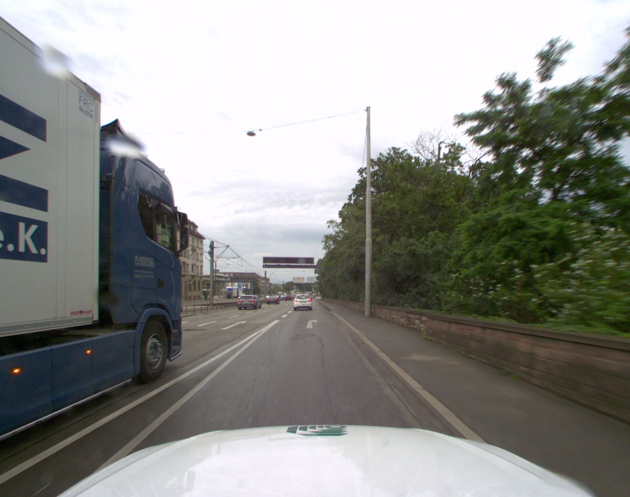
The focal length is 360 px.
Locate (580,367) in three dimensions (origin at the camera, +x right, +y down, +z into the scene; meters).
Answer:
(3.32, 1.47, 4.45)

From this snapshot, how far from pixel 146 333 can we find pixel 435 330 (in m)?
7.13

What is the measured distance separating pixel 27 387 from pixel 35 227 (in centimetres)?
157

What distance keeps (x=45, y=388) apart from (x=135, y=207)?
3764mm

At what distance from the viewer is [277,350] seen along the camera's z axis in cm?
896

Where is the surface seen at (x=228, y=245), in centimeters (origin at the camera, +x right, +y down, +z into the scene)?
(-1066, -21, 4521)

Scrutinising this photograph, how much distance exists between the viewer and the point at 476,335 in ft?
23.9

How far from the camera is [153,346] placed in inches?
243

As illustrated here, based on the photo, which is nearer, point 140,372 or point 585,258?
point 140,372

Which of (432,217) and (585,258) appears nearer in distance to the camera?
(585,258)

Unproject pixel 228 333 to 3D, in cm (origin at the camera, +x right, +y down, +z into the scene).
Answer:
(-299, 294, 1237)

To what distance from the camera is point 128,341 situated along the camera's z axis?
541 centimetres

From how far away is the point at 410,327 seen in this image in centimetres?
1317

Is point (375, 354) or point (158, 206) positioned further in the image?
point (375, 354)

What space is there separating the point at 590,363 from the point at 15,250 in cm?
637

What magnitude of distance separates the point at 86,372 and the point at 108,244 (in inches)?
67.5

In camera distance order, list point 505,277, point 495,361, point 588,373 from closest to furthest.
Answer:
point 588,373
point 495,361
point 505,277

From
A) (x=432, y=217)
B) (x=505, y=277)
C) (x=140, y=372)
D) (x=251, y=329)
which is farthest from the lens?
(x=432, y=217)

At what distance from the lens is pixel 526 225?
30.4ft

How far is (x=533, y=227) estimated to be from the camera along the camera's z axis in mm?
9163

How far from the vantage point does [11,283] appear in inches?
133

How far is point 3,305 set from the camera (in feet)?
10.7

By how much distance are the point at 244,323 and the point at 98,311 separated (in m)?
12.9
